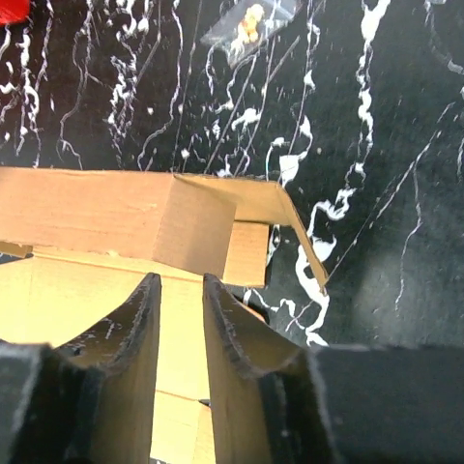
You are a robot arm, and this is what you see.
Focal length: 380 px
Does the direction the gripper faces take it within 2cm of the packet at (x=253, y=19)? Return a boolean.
false

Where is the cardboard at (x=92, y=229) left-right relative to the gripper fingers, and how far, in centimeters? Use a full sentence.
The horizontal offset in the image from the tool tip to the cardboard at (x=92, y=229) is 4.9cm to the left.

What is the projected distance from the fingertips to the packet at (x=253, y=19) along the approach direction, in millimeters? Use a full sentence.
Projected onto the approach axis, the distance from the fingertips to the packet at (x=253, y=19) comes to 219mm.

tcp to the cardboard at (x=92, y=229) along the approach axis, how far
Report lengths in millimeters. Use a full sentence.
The remaining forward travel before the fingers are even with the cardboard at (x=92, y=229) is 52mm.

